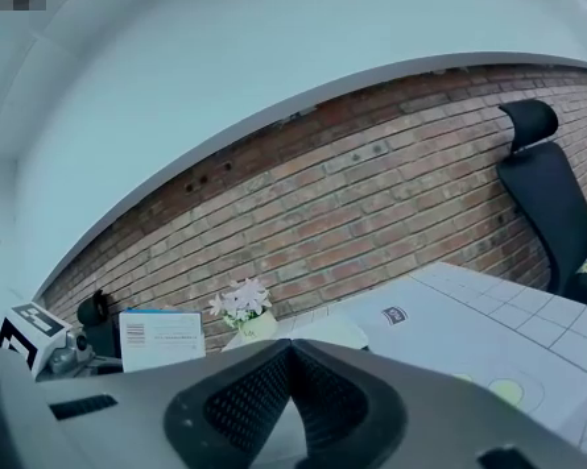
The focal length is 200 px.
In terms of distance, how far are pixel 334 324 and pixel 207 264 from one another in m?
0.601

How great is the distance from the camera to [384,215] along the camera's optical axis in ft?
2.174

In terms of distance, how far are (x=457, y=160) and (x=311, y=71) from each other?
0.610 m

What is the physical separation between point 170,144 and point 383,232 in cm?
83.9

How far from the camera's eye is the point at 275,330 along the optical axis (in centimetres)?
61.9

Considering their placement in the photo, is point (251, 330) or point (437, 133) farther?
point (437, 133)

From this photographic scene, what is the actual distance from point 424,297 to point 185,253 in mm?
879

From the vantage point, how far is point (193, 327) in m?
0.175

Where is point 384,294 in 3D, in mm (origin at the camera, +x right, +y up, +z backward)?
(287, -186, -579)

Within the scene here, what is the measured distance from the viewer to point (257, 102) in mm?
591

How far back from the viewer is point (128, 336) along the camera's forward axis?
0.150 meters

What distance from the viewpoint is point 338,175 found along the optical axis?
27.13 inches

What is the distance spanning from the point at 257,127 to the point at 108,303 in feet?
4.277

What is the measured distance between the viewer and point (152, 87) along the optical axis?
66.5 centimetres

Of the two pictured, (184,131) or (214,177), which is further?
(214,177)

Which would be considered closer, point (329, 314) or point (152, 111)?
point (329, 314)

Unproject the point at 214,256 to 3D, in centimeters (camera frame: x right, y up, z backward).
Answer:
(-32.0, -8.7, -76.7)

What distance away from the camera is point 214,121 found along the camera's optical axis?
615 mm

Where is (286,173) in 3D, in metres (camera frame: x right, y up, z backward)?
(-0.023, 0.226, -0.719)

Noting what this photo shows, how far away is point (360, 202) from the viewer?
677mm

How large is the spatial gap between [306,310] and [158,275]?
2.306ft
